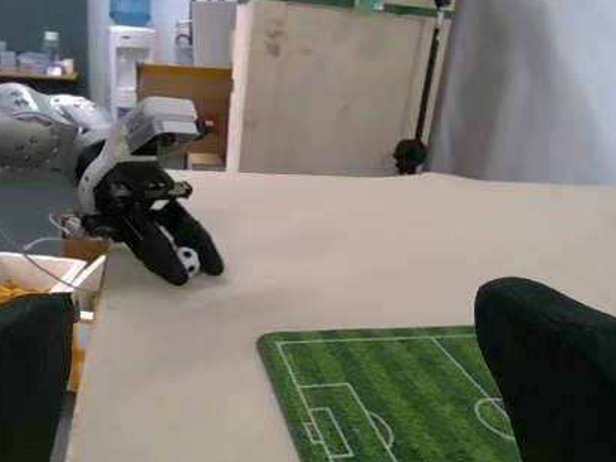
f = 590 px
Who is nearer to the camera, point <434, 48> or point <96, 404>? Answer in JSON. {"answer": "point <96, 404>"}
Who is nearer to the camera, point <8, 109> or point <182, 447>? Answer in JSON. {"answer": "point <182, 447>"}
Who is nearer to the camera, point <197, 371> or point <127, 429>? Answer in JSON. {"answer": "point <127, 429>"}
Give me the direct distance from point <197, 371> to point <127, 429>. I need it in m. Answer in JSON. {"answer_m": 0.063}
